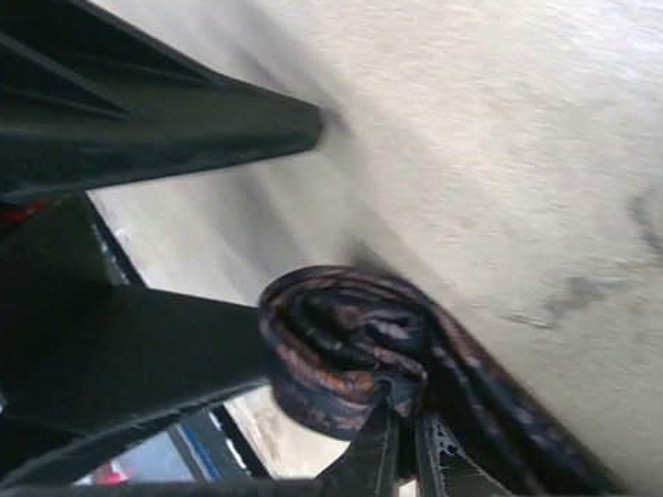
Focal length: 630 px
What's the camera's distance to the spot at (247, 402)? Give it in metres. 0.304
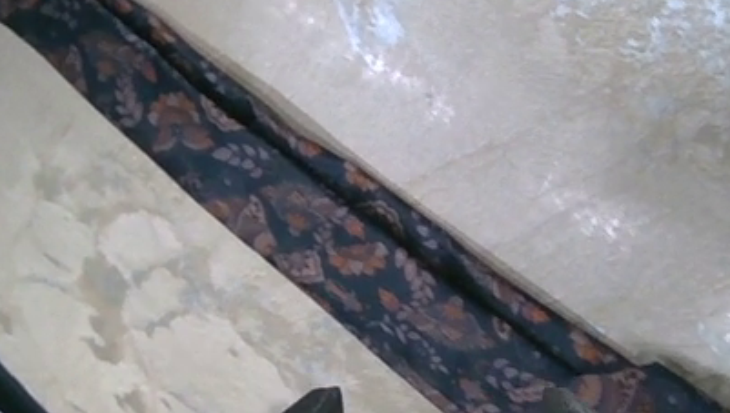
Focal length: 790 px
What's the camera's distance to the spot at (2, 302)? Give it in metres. 0.369
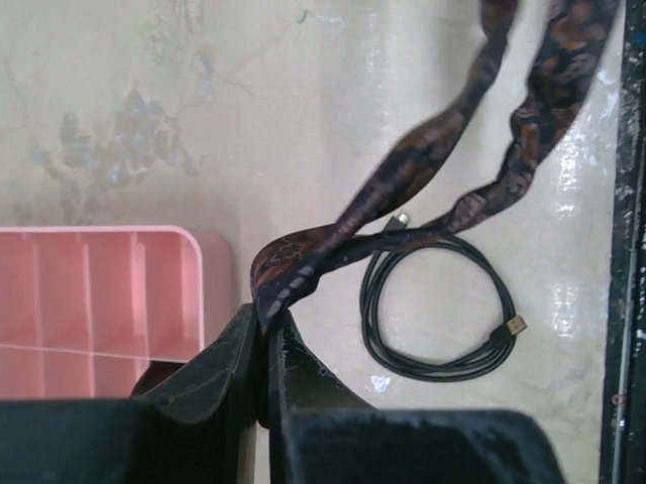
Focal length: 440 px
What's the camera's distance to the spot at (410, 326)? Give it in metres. 0.395
